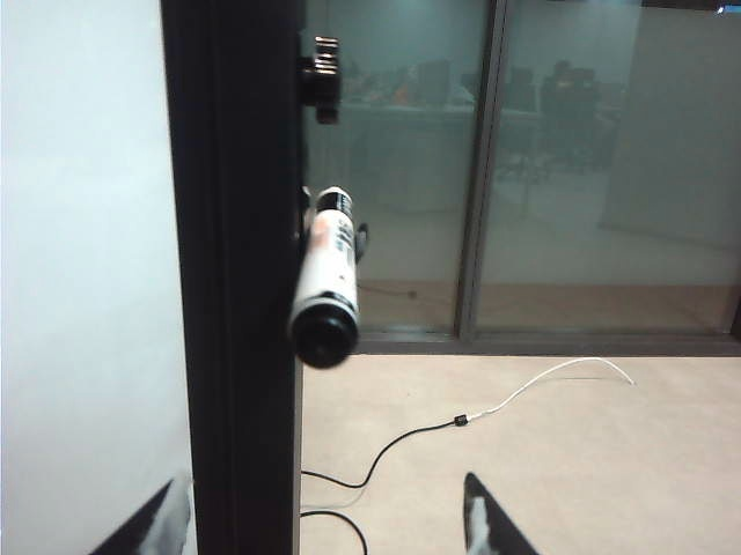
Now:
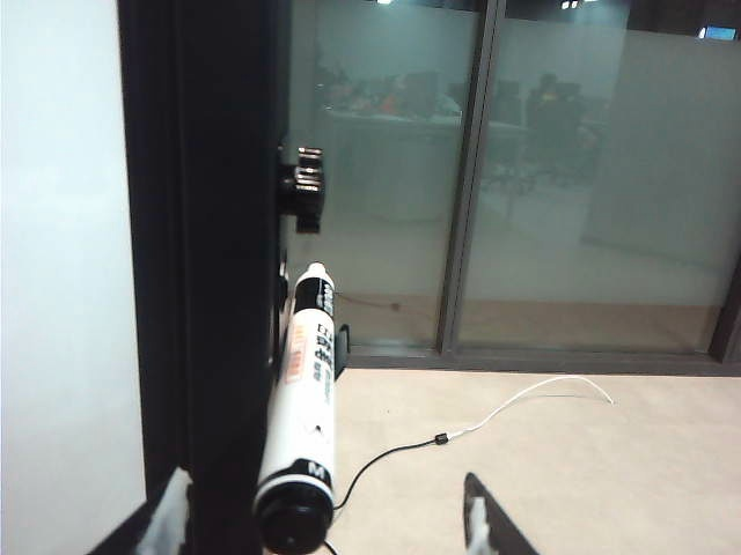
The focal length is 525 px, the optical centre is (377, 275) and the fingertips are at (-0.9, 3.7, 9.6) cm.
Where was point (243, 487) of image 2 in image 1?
[277, 356]
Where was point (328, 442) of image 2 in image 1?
[351, 288]
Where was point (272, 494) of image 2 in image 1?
[305, 313]
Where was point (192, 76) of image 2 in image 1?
out of view
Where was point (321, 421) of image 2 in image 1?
[343, 274]
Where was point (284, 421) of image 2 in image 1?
[313, 272]
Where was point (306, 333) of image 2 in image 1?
[328, 223]
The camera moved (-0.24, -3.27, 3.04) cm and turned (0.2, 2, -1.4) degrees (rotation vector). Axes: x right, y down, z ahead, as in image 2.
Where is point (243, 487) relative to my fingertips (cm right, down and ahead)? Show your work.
In image 1: (277, 356)
Lens distortion: small
Corrected for the turn = (277, 356) rotated by (-0.2, -2, 1.4) degrees = (256, 356)
Parallax in y = 356 − 487 = -131 px
Pixels from centre = 356 − 275 = 81 px
Depth = (focal length × move down − pixels from centre × move ahead) ÷ parallax = (525 × (-3.27) − 81 × 3.04) ÷ (-131) = (-1716.75 − 246.24) ÷ (-131) = -1962.99 ÷ (-131) = 15.0 cm
Right of the camera = (x − centre x) × depth ÷ focal length = (243 − 377) × 15.0 ÷ 525 = -3.8 cm
Down from the camera = (y − centre y) × depth ÷ focal length = (487 − 275) × 15.0 ÷ 525 = 6.1 cm
From the fingertips = (right, down, depth) − fingertips = (-3.8, 6.1, 15.0) − (-0.9, 3.7, 9.6) = (-2.9, 2.4, 5.4) cm
Would closing now pinch that exact spot? no
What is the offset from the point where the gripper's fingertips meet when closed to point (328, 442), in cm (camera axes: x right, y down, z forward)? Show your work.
In image 1: (351, 288)
Lens distortion: small
Corrected for the turn = (351, 288) rotated by (-0.2, -2, 1.4) degrees = (332, 289)
Parallax in y = 289 − 442 = -153 px
Pixels from centre = 289 − 275 = 14 px
Depth = (focal length × move down − pixels from centre × move ahead) ÷ parallax = (525 × (-3.27) − 14 × 3.04) ÷ (-153) = (-1716.75 − 42.56) ÷ (-153) = -1759.31 ÷ (-153) = 11.5 cm
Right of the camera = (x − centre x) × depth ÷ focal length = (328 − 377) × 11.5 ÷ 525 = -1.1 cm
Down from the camera = (y − centre y) × depth ÷ focal length = (442 − 275) × 11.5 ÷ 525 = 3.7 cm
From the fingertips = (right, down, depth) − fingertips = (-1.1, 3.7, 11.5) − (-0.9, 3.7, 9.6) = (-0.2, 0.0, 1.9) cm
Would closing now pinch that exact spot? no
